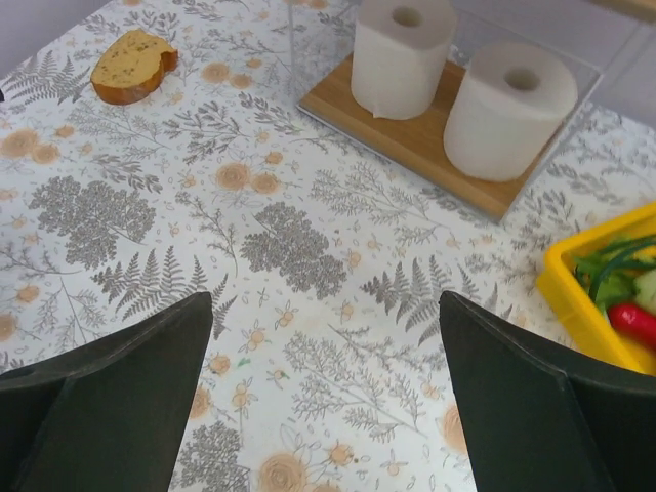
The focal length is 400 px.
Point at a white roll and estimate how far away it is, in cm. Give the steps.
Pixel: (518, 92)
Edge pixels: (459, 92), (552, 133)
Span in the image = √((552 − 459)² + (133 − 92)²) = 102 px
True span ≈ 10.1 cm
Depth = focal length × true span / span in the image = 400 × 10.1 / 102 = 39.6 cm
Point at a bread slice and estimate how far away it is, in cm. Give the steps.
Pixel: (130, 69)
Edge pixels: (102, 98), (161, 39)
Span in the image = √((161 − 102)² + (98 − 39)²) = 83 px
True span ≈ 11.6 cm
Depth = focal length × true span / span in the image = 400 × 11.6 / 83 = 55.9 cm
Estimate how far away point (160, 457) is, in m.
0.104
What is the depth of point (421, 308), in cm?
41.4
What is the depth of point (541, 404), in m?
0.078
